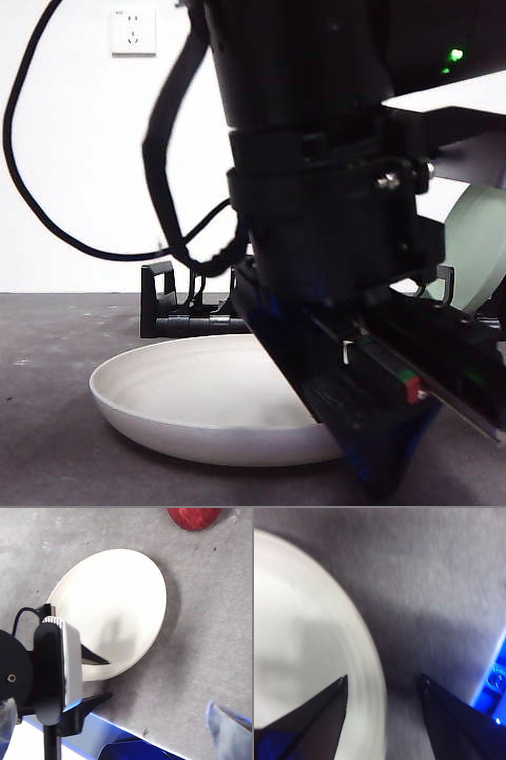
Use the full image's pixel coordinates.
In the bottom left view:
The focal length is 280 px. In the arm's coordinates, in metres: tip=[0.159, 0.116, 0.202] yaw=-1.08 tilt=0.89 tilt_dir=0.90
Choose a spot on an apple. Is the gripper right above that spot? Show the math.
Apple: pixel (193, 517)
Spot straight below the gripper: (192, 750)
Offset right in the image ≈ 0.039 m
Offset up in the image ≈ 0.264 m
Image right, in the arm's axes = (cos(yaw), sin(yaw)) = (cos(-1.08), sin(-1.08)) = (0.471, -0.882)
Image up, in the arm's axes = (-sin(yaw), cos(yaw)) = (0.882, 0.471)
Move = offset right × image right + offset up × image up = 0.039 × (0.471, -0.882) + 0.264 × (0.882, 0.471) = (0.251, 0.090) m
Target = tip + move = (0.159, 0.116) + (0.251, 0.090) = (0.410, 0.206) m
Length of the move = √(0.251² + 0.090²) = 0.267 m
Lined up (within 0.02 m)? 0.267 ≥ 0.02, so no
